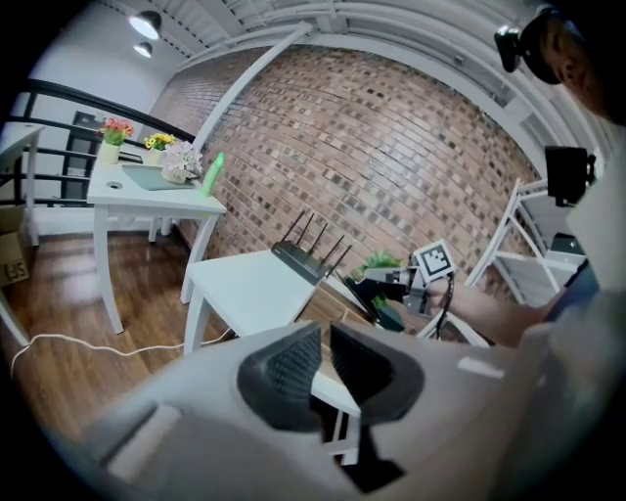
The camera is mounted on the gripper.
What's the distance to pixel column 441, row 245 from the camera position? I'd say 23.3cm.
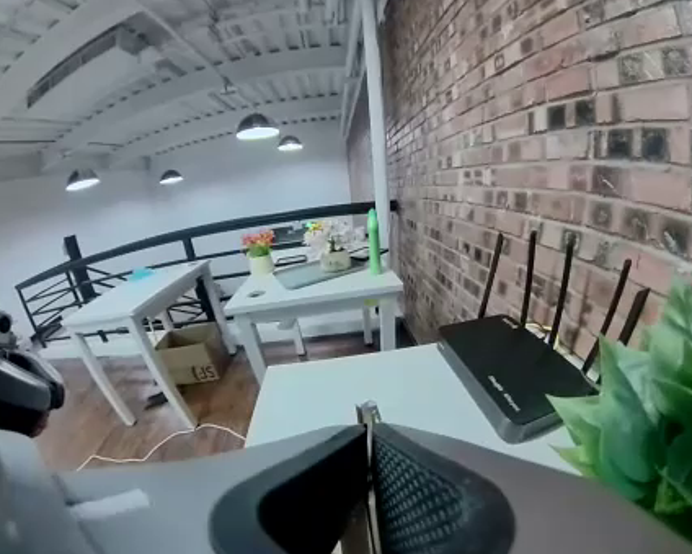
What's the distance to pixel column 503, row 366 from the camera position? I'd say 31.0cm.
